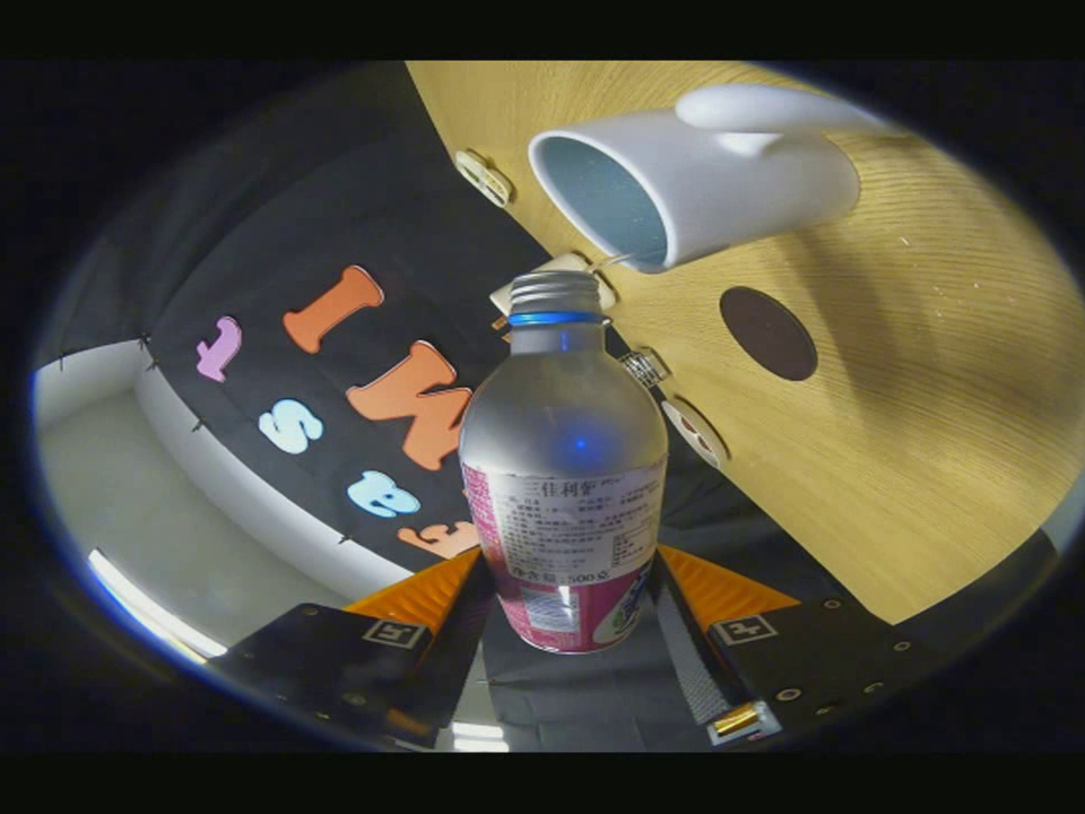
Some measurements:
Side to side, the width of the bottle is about 2.3 inches.
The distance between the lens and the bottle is 3.5 inches.
